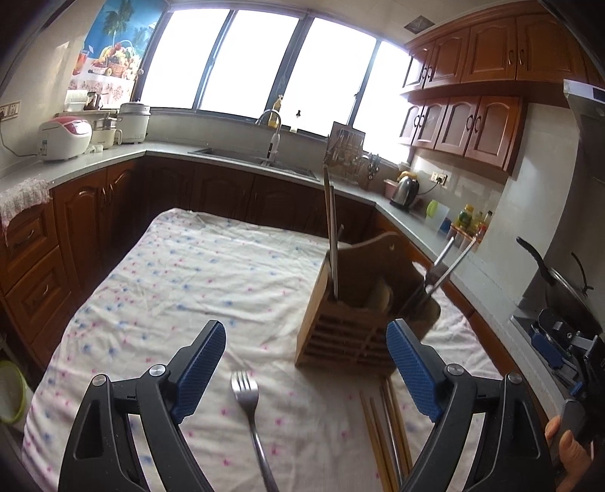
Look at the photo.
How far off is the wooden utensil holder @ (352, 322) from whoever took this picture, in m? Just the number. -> 0.268
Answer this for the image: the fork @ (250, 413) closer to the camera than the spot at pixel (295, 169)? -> yes
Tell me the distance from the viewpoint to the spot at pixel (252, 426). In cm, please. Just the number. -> 21.0
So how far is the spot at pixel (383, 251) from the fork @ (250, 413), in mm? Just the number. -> 256
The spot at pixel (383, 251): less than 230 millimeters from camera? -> no
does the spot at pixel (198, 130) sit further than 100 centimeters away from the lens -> yes
